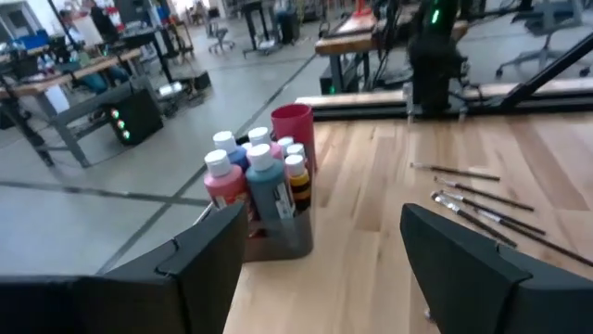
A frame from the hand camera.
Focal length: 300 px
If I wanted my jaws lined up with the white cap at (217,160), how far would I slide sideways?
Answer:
11 cm to the left, more or less.
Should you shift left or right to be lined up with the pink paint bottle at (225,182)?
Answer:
It's left for the pink paint bottle at (225,182).
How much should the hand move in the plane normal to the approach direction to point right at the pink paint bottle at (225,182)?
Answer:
Go 10 cm to the left and 8 cm down.
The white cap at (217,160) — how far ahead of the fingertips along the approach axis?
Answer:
About 24 cm along the axis.
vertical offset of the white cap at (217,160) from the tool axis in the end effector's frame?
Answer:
For the arm to point straight at the white cap at (217,160), its up/down shift in the gripper frame is 6 cm down.
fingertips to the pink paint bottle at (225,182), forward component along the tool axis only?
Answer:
24 cm along the approach axis.
